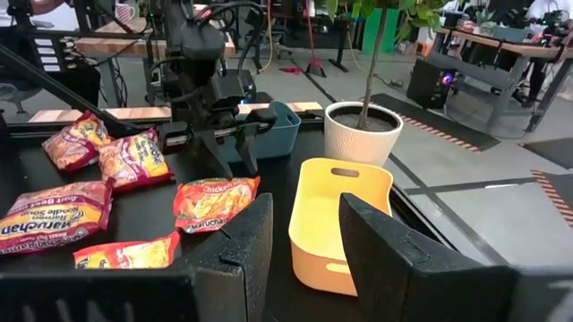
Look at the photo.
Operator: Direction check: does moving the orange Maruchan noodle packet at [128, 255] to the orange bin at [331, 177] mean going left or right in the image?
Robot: right
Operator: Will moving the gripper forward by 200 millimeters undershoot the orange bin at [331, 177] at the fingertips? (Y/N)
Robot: Y
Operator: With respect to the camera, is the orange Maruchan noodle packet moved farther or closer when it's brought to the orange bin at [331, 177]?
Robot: farther
